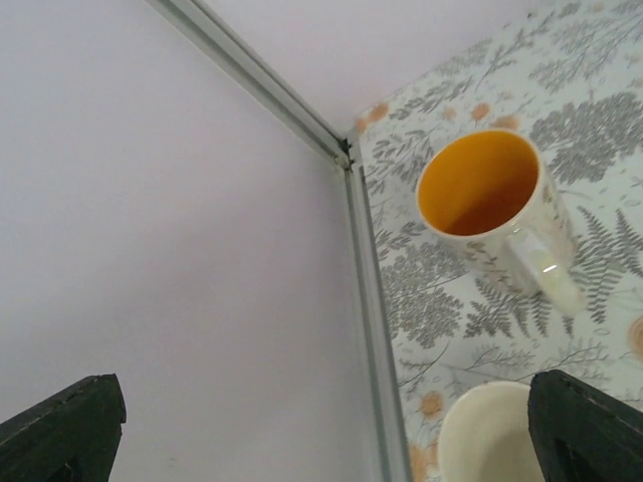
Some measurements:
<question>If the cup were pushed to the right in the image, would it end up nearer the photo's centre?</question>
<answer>No.</answer>
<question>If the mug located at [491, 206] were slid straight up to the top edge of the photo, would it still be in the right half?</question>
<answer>Yes.</answer>
